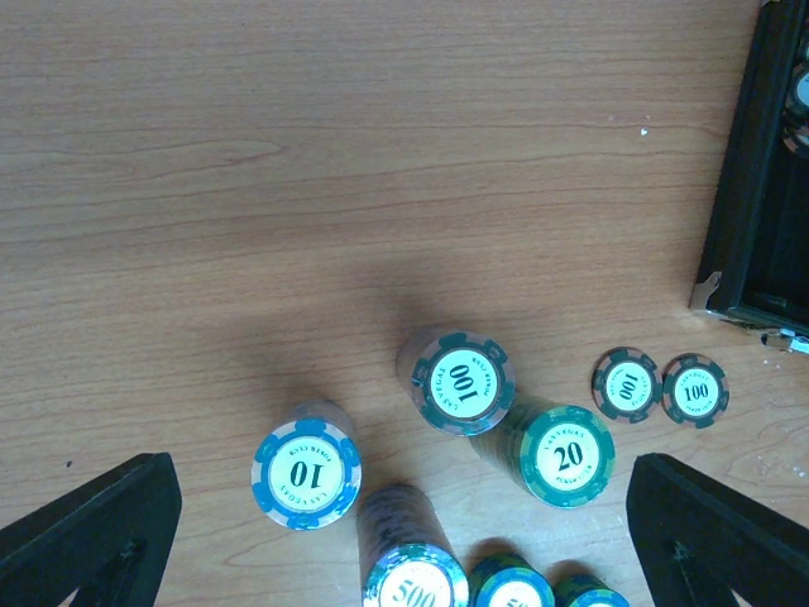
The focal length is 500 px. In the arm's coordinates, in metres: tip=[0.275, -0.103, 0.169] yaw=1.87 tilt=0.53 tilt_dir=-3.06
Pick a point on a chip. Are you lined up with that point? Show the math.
Chip: at (307, 467)
Spot straight below the gripper: (365, 398)
Offset right in the image ≈ -0.024 m
Offset up in the image ≈ -0.017 m
Image right, in the arm's axes = (cos(yaw), sin(yaw)) = (cos(1.87), sin(1.87)) = (-0.295, 0.956)
Image up, in the arm's axes = (-sin(yaw), cos(yaw)) = (-0.956, -0.295)
Move = offset right × image right + offset up × image up = -0.024 × (-0.295, 0.956) + (-0.017) × (-0.956, -0.295) = (0.023, -0.018) m
Goal = tip + move = (0.275, -0.103) + (0.023, -0.018) = (0.298, -0.121) m
Distance to move = √(0.023² + (-0.018)²) = 0.029 m
Lined up (within 0.02 m)? 0.029 ≥ 0.02, so no
